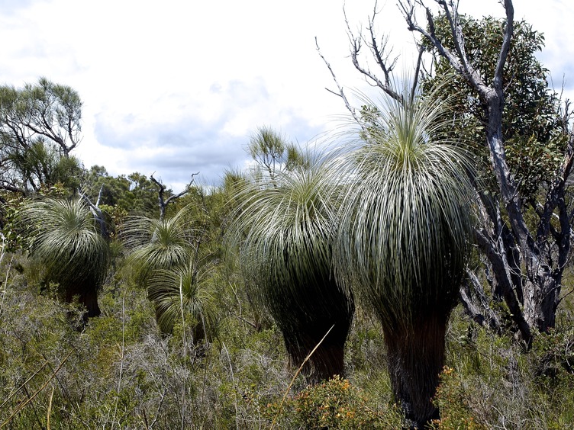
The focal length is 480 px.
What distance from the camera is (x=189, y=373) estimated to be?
3956mm

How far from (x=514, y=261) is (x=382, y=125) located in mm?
3012

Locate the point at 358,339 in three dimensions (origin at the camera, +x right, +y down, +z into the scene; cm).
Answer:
(105, 184, 700)

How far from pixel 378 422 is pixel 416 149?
2057mm

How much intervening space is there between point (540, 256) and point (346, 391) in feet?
9.75

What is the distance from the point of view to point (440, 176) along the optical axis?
136 inches

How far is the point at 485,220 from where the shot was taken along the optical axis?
5576 mm

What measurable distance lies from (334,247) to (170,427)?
5.89 ft

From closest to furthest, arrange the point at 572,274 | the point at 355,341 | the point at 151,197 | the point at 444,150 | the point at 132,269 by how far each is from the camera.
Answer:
the point at 444,150 → the point at 355,341 → the point at 132,269 → the point at 572,274 → the point at 151,197

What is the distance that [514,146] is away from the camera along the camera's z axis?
533cm

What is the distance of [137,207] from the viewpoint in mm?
22073

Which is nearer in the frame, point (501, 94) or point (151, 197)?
point (501, 94)

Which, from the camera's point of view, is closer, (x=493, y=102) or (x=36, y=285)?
(x=493, y=102)

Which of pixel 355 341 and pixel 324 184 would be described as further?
pixel 355 341

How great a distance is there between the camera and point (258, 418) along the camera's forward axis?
359 cm

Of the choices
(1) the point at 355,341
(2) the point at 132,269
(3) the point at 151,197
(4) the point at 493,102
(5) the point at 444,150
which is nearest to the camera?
(5) the point at 444,150

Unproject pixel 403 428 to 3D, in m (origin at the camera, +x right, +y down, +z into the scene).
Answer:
(0.88, 1.63, 3.61)

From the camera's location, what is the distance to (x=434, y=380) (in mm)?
3667

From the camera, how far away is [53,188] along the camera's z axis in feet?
37.2

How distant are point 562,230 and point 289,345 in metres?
3.42

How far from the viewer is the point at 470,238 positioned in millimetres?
3634

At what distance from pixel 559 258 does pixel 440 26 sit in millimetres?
3239

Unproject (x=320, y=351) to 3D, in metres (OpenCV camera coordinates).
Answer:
(0.31, 1.26, 4.39)
